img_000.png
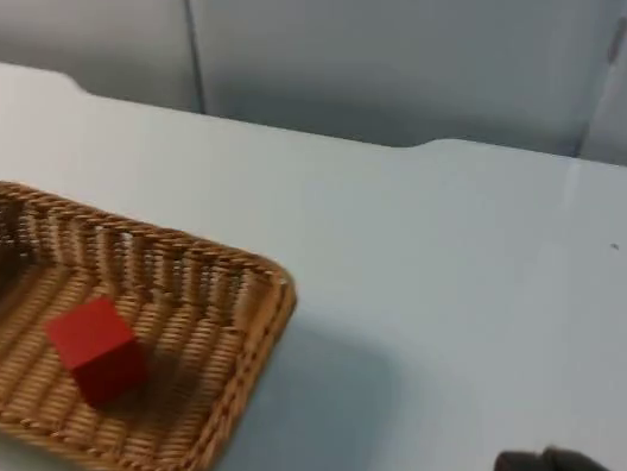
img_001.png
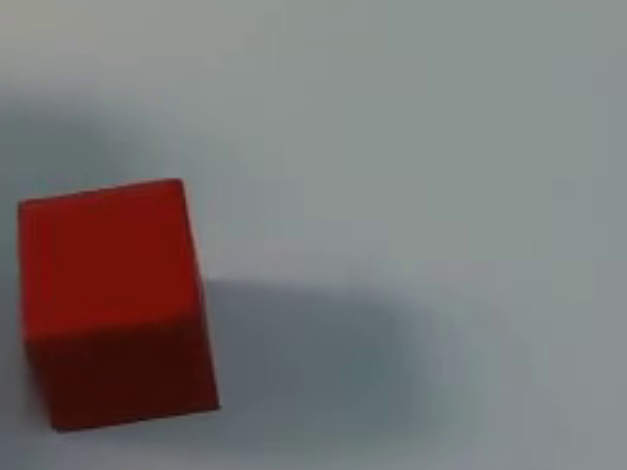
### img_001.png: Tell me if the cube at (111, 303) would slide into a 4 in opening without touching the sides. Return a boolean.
true

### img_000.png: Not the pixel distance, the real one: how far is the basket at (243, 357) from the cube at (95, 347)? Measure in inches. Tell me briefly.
The distance of the basket at (243, 357) from the cube at (95, 347) is about 4.1 in.

